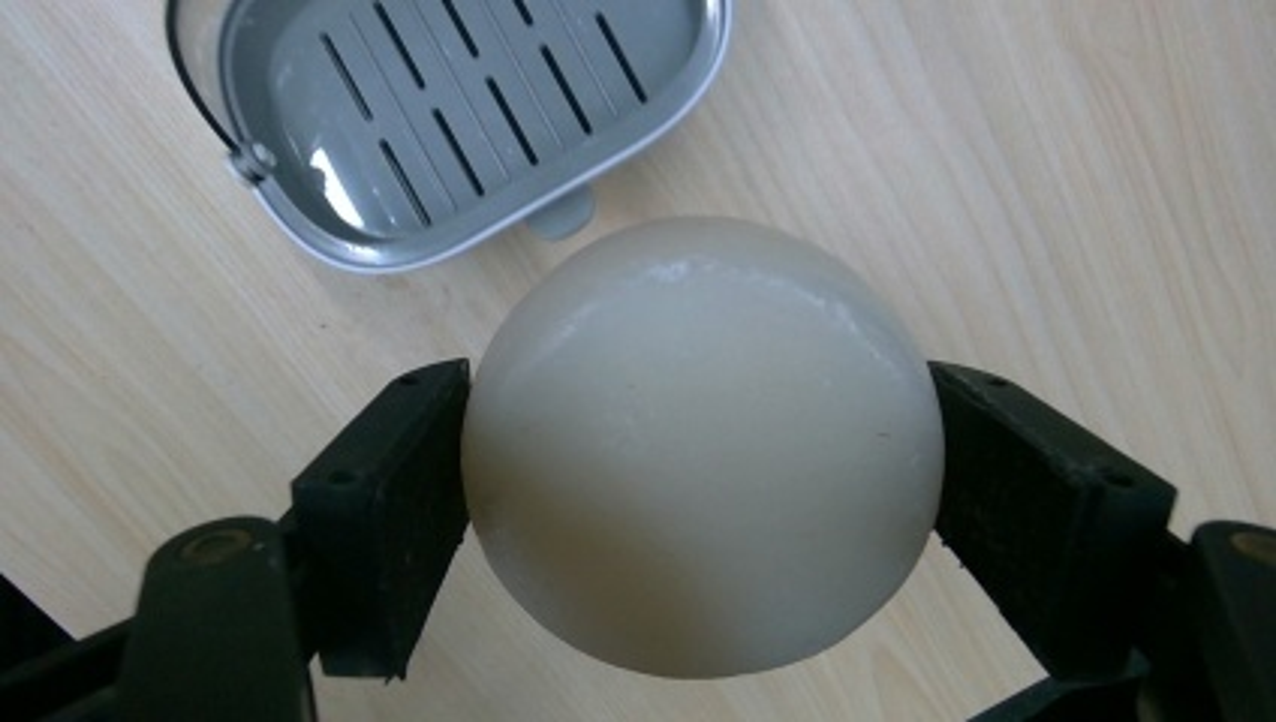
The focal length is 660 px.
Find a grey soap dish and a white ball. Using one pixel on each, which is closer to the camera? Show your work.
Grey soap dish: at (422, 118), depth ~ 17.7 cm
White ball: at (705, 434), depth ~ 7.8 cm
Compare the depths: 7.8 < 17.7
Closer to the camera: white ball
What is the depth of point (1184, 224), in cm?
23.2
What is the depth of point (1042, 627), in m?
0.072
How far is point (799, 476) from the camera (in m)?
0.079
